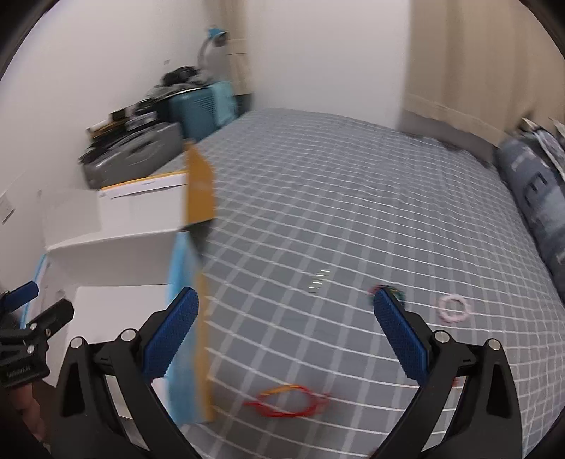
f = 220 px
the point at (112, 139) observed depth (centimeters)	60.5
the point at (316, 399) depth estimate (centimeters)	21.4
the point at (321, 130)/the point at (251, 151) farther from lens	point at (321, 130)
camera distance difference the point at (452, 152) vs the point at (343, 299) (centimeters)	45.6
point-to-point distance the point at (238, 299)–the point at (343, 299) (centimeters)	16.8
the point at (238, 299) depth (from camera) (centimeters)	32.5
est. distance the point at (112, 139) to the point at (321, 130) (centimeters)	91.4
